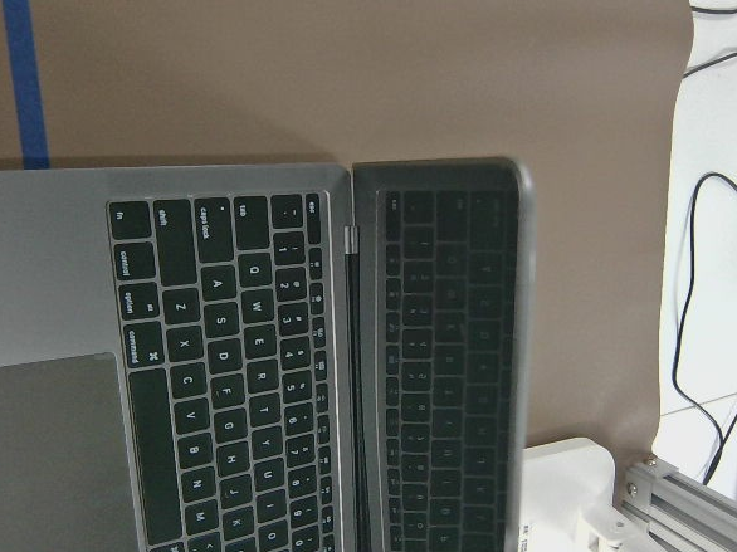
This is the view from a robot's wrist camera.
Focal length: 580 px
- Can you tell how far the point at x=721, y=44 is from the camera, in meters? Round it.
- Close to 0.58 meters.
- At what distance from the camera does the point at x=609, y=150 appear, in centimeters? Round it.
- I'd say 39 centimeters.
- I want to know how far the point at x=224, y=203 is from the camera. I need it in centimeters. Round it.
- 29 centimeters from the camera.
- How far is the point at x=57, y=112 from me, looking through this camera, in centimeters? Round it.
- I'd say 26 centimeters.
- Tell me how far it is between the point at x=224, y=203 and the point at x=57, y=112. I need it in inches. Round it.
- They're about 3 inches apart.
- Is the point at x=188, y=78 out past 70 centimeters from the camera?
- no
